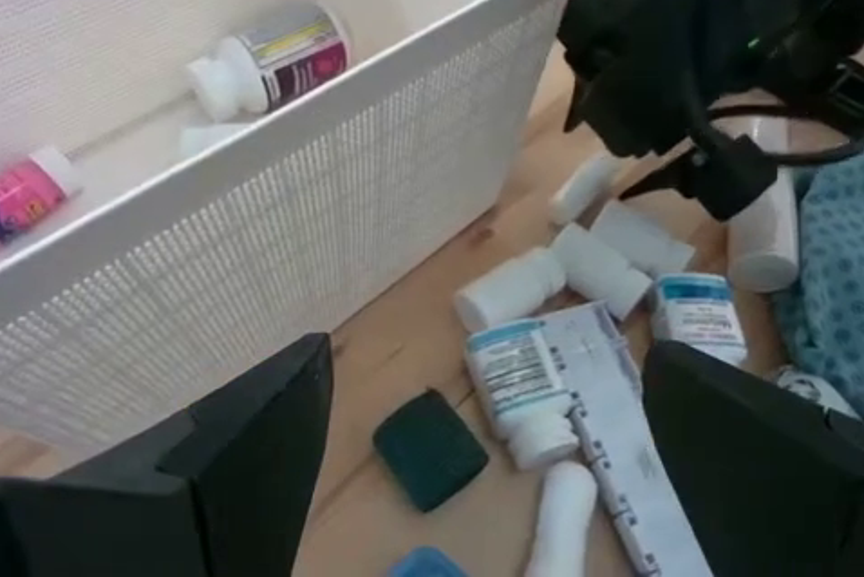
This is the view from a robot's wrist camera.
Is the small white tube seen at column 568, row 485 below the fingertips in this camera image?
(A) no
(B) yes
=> B
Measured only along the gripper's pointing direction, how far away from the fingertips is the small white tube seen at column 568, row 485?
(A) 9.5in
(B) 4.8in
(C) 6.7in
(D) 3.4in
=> C
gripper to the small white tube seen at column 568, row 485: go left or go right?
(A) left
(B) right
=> B
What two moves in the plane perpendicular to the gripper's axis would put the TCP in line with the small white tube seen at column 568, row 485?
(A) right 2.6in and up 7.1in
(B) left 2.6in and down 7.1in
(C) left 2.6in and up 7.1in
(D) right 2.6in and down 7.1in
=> D
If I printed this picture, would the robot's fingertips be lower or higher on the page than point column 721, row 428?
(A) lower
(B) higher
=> B
